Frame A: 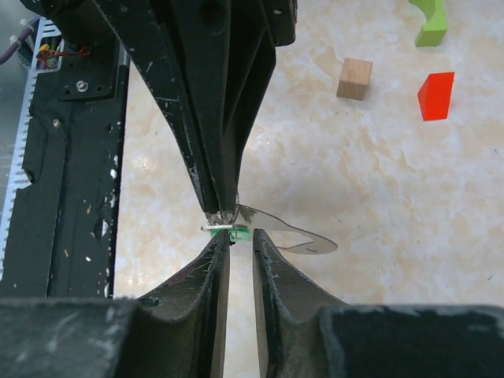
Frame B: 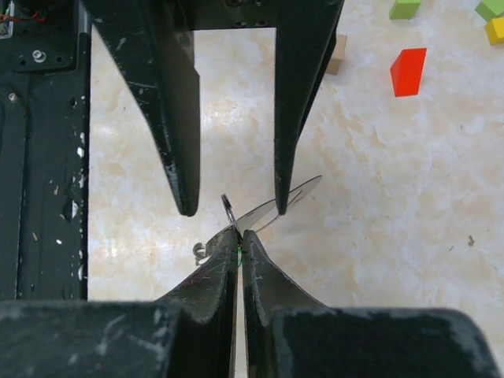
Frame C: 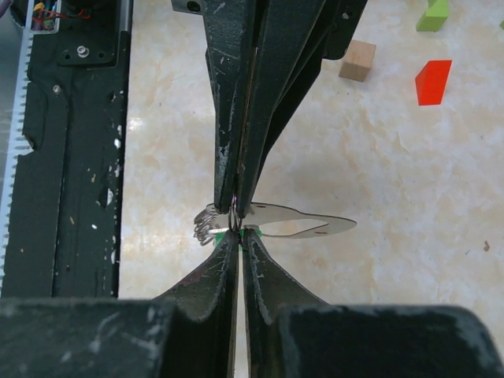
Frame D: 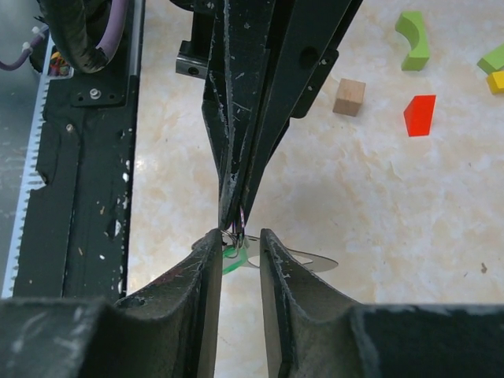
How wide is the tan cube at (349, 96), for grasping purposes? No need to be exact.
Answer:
0.03 meters.
